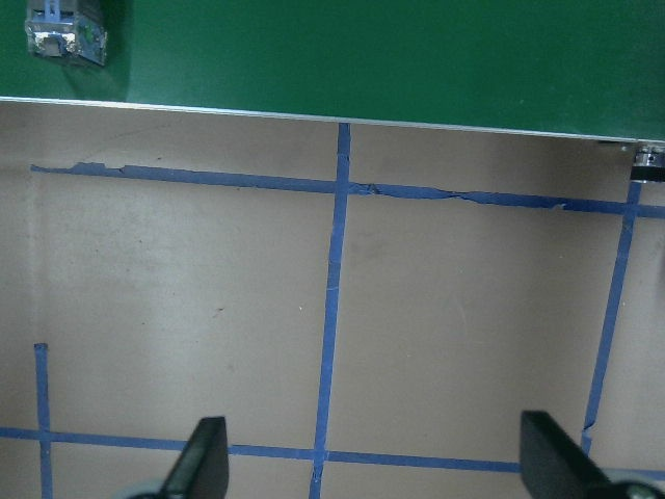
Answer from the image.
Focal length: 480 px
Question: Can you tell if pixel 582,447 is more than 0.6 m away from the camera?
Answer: No.

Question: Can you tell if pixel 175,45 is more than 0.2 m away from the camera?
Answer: Yes.

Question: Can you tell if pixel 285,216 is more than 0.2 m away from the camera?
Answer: Yes.

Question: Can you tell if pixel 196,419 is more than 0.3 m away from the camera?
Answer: Yes.

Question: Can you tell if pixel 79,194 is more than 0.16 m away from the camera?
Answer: Yes.

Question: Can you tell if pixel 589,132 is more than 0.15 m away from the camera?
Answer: Yes.

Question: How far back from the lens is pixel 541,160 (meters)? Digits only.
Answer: 0.389

